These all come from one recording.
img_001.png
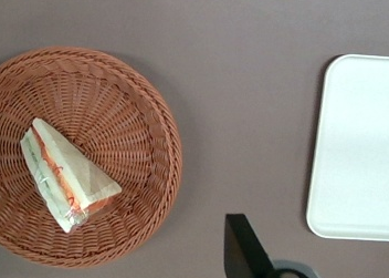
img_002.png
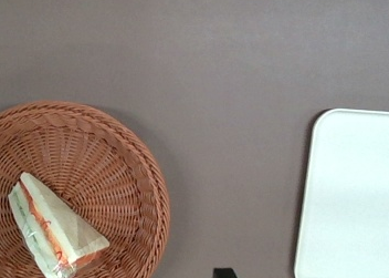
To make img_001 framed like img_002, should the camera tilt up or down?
up
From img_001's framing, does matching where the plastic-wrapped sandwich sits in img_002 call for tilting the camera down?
no
